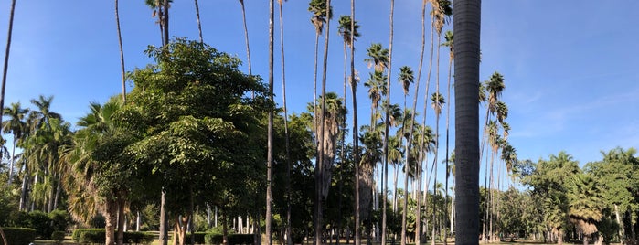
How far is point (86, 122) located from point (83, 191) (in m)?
3.28

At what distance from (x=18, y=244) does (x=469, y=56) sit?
96.6 ft

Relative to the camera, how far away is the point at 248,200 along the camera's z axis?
16.9m

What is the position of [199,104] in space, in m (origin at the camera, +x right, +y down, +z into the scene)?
(-4.36, -0.65, 15.91)

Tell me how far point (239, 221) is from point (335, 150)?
26.0 meters

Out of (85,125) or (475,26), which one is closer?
(475,26)

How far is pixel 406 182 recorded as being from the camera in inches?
1491

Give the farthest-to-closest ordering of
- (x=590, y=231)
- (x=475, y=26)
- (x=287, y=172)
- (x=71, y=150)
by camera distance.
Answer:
(x=590, y=231) → (x=287, y=172) → (x=71, y=150) → (x=475, y=26)

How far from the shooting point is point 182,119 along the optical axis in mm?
14578

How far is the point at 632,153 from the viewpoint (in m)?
62.3

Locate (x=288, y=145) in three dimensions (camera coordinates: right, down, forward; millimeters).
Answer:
(-2290, 1718, 32219)

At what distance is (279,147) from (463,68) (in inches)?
1088

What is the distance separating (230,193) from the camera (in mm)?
17188

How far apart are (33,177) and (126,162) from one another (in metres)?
60.8

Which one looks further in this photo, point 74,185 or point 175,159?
point 74,185

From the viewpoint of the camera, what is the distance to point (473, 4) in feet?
22.7

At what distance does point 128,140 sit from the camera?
15656 mm

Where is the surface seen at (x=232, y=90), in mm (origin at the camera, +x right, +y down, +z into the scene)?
(-3461, -1293, 17422)

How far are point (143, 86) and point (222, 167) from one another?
5272 millimetres

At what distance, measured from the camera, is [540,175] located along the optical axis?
254 feet

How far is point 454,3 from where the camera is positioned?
7.10 metres

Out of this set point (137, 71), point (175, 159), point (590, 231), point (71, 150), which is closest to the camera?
point (175, 159)
